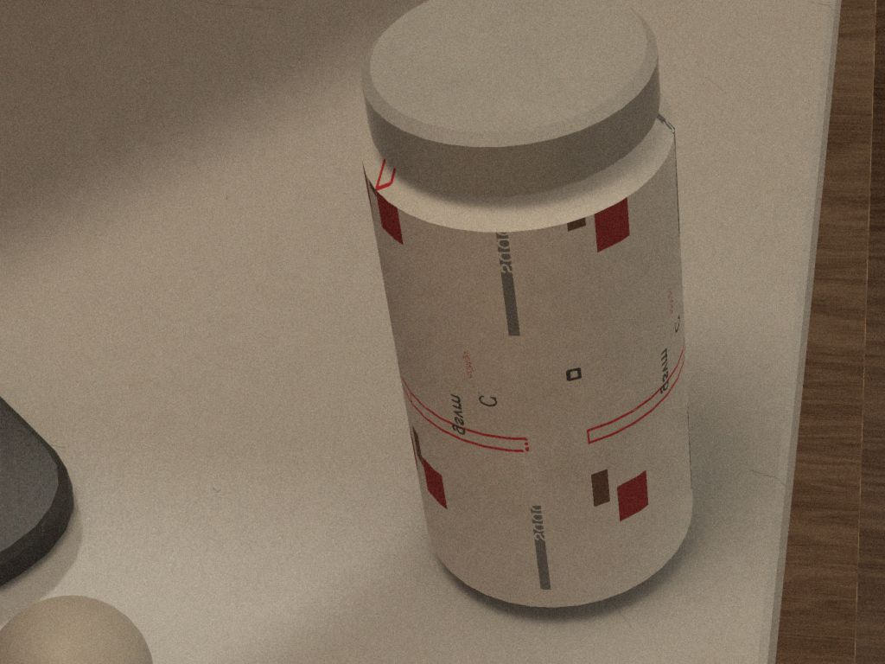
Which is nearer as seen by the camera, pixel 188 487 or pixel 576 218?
pixel 576 218

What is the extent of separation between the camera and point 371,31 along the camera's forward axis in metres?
0.645

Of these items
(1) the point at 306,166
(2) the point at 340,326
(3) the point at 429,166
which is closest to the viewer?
(3) the point at 429,166

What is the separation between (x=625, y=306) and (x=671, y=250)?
1.7cm

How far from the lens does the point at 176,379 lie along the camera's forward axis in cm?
52.1

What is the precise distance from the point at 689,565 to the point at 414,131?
140 millimetres

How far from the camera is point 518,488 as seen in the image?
41.3 cm

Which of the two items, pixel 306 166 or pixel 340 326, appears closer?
pixel 340 326

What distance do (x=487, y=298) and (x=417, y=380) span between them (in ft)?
0.125

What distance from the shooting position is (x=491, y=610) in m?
0.446

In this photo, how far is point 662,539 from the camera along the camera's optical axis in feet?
1.434

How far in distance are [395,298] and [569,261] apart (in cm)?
4.4

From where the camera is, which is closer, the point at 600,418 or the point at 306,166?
the point at 600,418

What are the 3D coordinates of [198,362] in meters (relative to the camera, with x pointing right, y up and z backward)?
(-0.066, -0.008, -0.526)

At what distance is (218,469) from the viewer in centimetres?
49.3

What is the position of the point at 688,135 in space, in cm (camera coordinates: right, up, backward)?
(7.4, 5.9, -57.9)

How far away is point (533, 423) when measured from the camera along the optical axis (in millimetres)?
400

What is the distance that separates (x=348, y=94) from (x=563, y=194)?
260 mm

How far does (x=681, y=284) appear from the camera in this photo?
0.411 meters

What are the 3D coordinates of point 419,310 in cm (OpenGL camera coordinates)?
(-0.5, 0.4, -39.3)

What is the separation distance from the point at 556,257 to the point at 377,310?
6.56 inches

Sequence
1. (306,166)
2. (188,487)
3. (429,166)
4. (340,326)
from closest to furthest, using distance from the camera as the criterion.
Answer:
(429,166), (188,487), (340,326), (306,166)

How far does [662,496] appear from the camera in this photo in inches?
16.90
